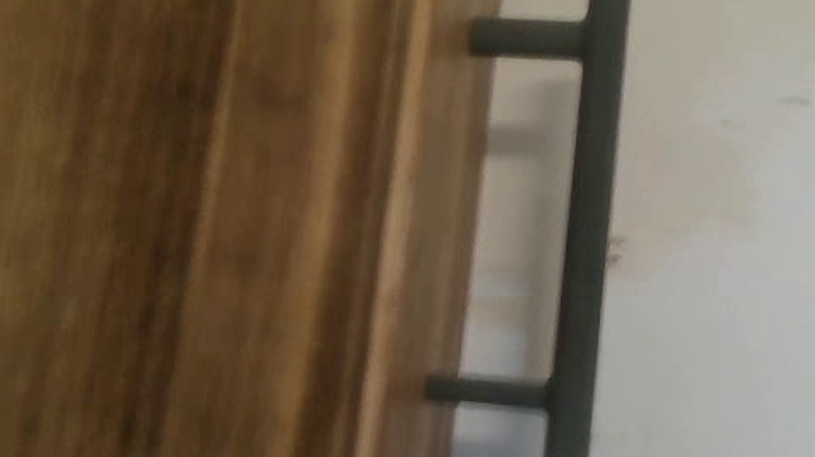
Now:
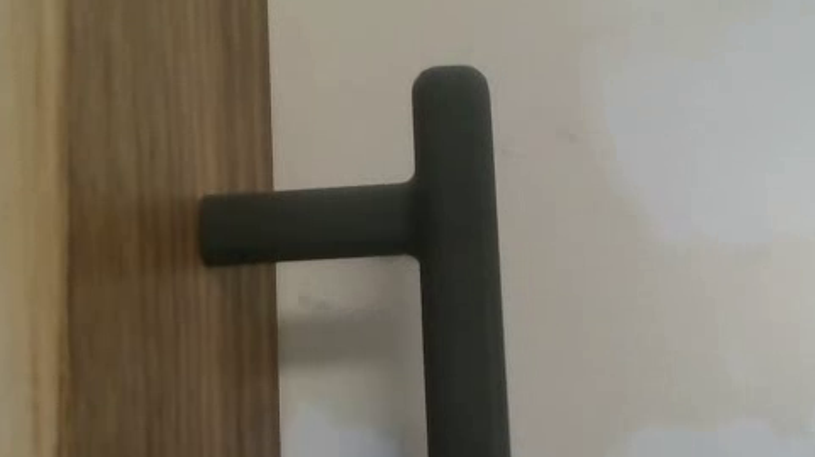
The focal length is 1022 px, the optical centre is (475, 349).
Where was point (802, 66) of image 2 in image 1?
out of view
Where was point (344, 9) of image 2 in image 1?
out of view
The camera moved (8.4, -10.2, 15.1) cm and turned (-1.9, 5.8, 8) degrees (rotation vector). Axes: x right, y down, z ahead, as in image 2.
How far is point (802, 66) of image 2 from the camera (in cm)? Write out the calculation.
In image 1: out of view, so can't triangulate
Depth ≈ 25.4 cm
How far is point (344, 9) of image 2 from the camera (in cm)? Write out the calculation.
In image 1: out of view, so can't triangulate
Depth ≈ 26.4 cm
